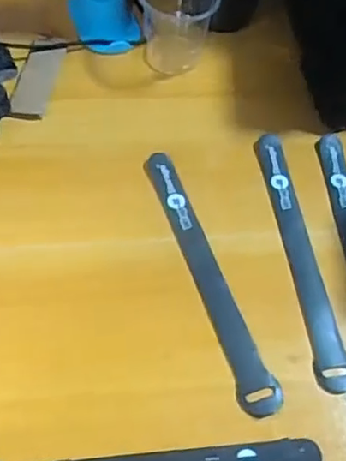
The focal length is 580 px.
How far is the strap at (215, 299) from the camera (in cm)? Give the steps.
Edge pixels: (146, 160), (269, 415)
Actual span ~ 19.1 cm
Apparent span = sqrt((269 - 146)**2 + (415 - 160)**2) = 283 px
Distance from the camera = focal length * actual span / apparent span = 580 * 19.1 / 283 = 39.1 cm
